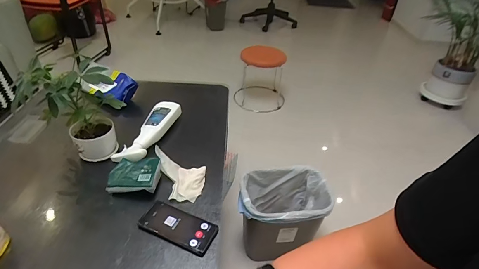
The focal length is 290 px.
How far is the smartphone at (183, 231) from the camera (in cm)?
64.7
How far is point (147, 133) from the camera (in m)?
0.84
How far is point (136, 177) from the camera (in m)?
0.70
